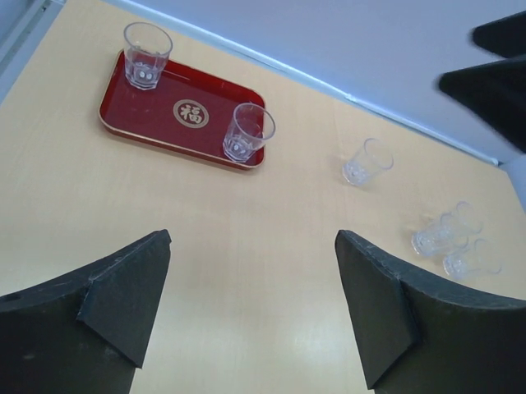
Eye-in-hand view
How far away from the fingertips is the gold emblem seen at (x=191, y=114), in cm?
39.5 centimetres.
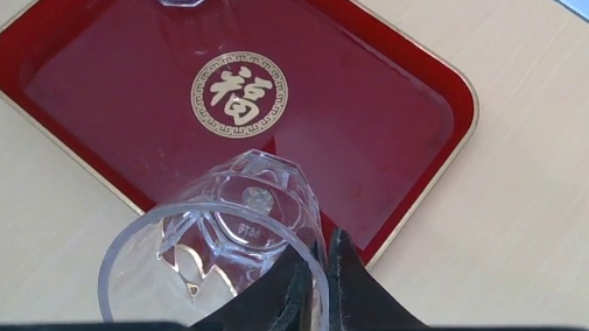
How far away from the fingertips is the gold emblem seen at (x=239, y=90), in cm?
14.9 centimetres.
